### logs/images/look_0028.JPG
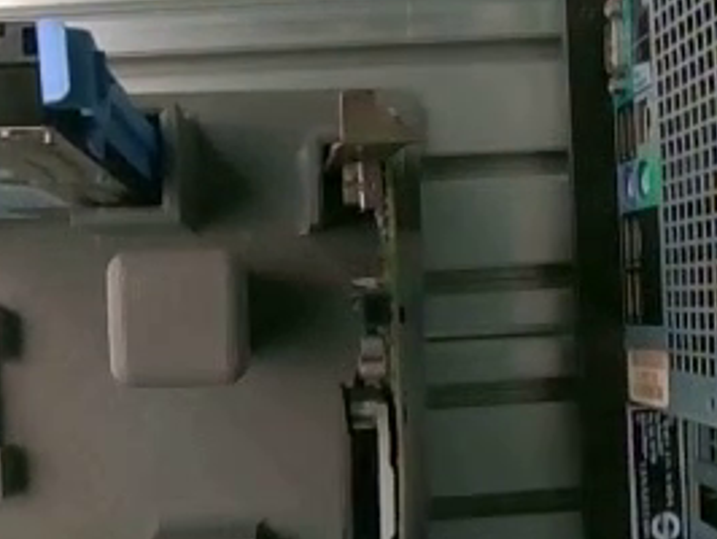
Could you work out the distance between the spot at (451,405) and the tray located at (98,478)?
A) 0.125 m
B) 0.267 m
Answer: A
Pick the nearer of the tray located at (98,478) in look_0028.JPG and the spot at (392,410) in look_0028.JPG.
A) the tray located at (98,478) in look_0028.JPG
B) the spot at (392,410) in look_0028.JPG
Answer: B
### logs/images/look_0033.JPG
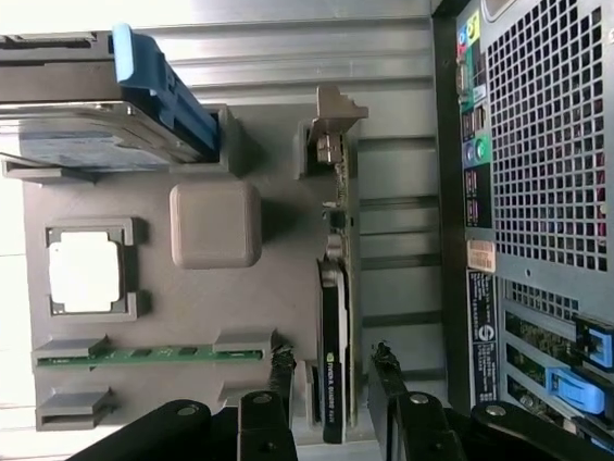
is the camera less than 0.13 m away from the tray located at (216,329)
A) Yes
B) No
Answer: B
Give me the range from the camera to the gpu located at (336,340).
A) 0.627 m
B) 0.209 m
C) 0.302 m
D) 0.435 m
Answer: B
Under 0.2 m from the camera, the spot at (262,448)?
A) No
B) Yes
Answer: B
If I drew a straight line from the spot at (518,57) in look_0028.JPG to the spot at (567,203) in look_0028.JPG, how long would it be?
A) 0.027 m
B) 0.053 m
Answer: B
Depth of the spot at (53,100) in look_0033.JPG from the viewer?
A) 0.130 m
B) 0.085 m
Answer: A
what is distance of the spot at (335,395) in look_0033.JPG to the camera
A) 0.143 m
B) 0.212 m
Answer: B
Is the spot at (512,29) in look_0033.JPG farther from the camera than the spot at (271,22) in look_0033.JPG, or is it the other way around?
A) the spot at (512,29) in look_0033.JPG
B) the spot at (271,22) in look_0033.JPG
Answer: B
